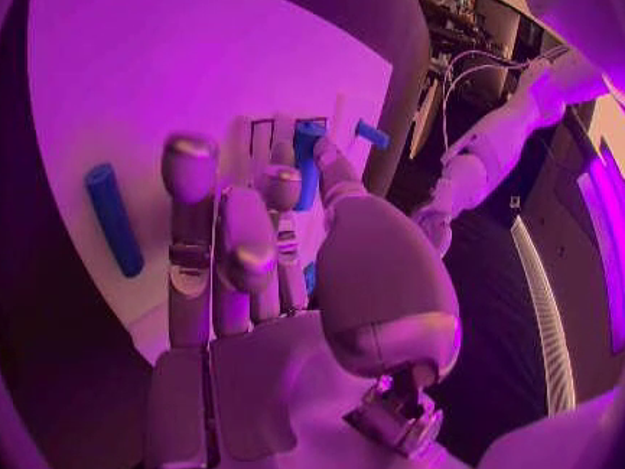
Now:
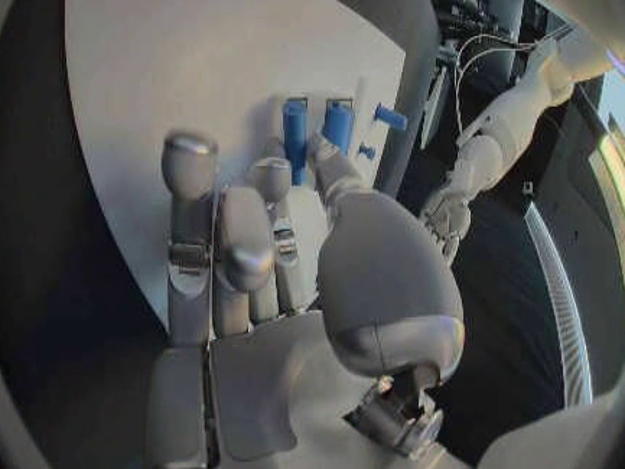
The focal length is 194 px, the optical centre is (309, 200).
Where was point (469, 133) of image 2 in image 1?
[455, 150]
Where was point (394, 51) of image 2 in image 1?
[381, 65]
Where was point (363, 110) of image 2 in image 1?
[340, 128]
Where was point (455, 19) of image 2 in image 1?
[449, 33]
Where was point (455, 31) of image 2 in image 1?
[448, 45]
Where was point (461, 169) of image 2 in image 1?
[444, 187]
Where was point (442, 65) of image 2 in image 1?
[434, 77]
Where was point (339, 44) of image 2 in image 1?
[317, 60]
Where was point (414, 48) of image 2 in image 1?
[403, 62]
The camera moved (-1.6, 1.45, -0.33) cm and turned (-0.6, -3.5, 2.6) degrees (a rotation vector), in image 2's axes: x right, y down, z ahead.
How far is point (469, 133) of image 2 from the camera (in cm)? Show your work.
In image 1: (455, 150)
Lens distortion: too large to triangulate
Depth: about 31.2 cm
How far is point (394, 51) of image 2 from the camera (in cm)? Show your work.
In image 1: (381, 65)
Lens distortion: too large to triangulate
Depth: about 24.8 cm
